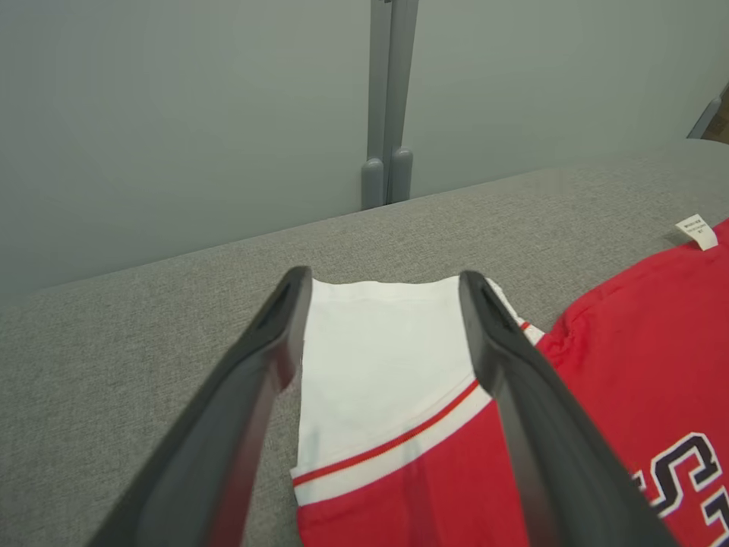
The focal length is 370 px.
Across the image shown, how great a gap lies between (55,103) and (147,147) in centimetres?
8.9

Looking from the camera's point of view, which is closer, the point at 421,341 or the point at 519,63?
the point at 421,341

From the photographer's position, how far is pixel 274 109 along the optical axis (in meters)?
0.444

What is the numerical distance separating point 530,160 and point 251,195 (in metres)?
0.518

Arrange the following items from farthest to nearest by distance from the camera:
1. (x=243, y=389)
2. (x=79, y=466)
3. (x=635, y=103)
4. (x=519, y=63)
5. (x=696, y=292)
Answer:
(x=635, y=103)
(x=519, y=63)
(x=696, y=292)
(x=79, y=466)
(x=243, y=389)

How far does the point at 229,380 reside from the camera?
7.2 centimetres

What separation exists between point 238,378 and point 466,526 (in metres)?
0.131

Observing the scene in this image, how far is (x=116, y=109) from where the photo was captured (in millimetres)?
367

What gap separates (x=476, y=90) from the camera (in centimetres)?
54.1

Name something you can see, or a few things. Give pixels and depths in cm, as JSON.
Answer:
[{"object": "plain pale wall", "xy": [115, 114], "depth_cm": 37.0}, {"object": "grey metal post", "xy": [384, 99], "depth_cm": 49.1}]

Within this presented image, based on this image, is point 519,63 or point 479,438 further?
point 519,63

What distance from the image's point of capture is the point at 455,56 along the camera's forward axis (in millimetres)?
490

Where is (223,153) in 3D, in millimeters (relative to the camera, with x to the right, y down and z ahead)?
(-174, -149, 456)

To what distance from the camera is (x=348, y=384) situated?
192mm

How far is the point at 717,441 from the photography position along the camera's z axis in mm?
169

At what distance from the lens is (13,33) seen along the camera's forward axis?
0.287 metres

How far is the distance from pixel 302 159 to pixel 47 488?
431 mm

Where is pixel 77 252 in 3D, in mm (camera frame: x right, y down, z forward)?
(-360, -26, 464)
